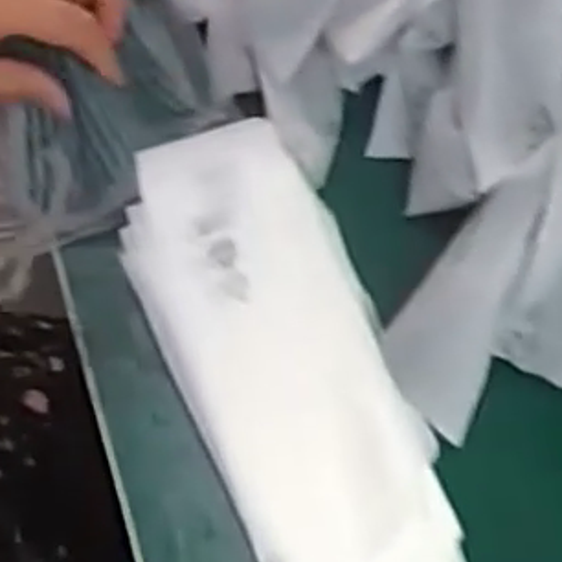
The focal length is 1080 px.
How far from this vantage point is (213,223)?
1.574ft

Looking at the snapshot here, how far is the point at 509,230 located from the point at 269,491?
0.151 meters

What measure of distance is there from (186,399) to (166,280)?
53mm

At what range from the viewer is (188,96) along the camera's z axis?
52.2cm

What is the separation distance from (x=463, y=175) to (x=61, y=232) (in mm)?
183

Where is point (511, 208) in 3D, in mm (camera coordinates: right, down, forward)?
(100, -31, 465)

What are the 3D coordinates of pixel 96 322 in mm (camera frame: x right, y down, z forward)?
(-83, 18, 489)

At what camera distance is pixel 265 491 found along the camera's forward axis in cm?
46.5

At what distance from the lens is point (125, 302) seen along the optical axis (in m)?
0.491

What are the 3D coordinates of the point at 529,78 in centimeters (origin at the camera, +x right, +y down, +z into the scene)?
(11.0, -9.0, 47.0)

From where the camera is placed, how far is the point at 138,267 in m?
0.476

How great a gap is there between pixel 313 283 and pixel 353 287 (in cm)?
1.8

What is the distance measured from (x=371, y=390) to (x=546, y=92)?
0.152 meters

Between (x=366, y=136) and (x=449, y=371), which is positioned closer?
(x=449, y=371)

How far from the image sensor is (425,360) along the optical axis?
47.1cm

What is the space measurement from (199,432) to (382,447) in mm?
80

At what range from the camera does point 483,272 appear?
1.531 feet

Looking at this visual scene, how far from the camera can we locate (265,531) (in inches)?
18.10

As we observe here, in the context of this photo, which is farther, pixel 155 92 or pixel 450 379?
pixel 155 92

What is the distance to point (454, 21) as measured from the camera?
1.583ft

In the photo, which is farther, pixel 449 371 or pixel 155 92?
pixel 155 92
